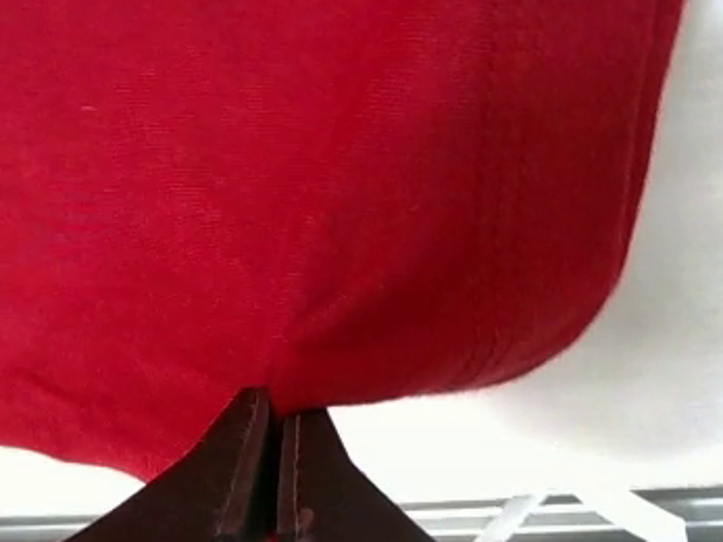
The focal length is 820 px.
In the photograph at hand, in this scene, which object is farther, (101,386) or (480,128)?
(101,386)

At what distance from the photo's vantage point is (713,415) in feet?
0.637

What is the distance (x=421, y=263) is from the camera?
138mm

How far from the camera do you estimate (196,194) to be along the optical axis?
167 mm

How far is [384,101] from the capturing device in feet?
0.437

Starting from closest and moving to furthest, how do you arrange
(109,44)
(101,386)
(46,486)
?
(109,44) → (101,386) → (46,486)

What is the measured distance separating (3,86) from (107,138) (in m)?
0.022

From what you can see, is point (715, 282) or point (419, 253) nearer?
point (419, 253)

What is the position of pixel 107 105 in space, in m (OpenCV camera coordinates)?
(-0.049, -0.032, 0.157)

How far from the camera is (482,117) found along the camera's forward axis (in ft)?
0.422

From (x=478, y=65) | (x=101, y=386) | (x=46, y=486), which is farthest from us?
(x=46, y=486)

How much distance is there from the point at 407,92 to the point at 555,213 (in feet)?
0.105

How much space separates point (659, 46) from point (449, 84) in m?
0.033

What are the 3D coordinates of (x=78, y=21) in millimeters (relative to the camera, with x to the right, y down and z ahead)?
(-51, -44, 145)

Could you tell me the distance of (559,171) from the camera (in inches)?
5.29

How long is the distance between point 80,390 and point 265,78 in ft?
0.379

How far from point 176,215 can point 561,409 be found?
10.5 centimetres

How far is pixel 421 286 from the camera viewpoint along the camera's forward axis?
139 mm

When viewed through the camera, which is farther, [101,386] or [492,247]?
[101,386]

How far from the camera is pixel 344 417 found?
21.8 cm

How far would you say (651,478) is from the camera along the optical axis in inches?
8.46

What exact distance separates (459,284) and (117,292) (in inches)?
3.55

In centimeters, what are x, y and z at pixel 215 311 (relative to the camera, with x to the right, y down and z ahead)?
(-3.4, 0.9, 18.7)
